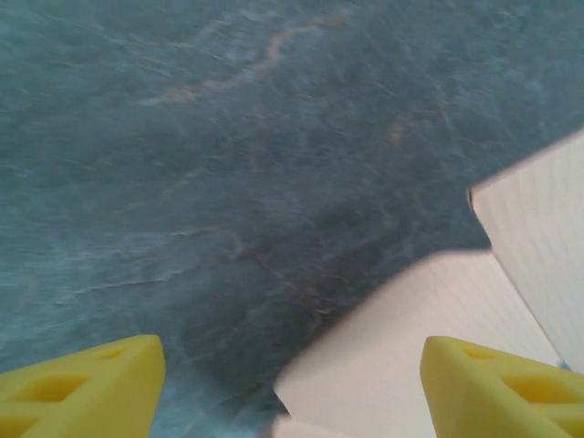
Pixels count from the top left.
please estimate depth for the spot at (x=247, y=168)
22.9 centimetres
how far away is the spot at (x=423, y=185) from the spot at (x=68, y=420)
27.8 centimetres
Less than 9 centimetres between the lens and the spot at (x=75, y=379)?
Yes
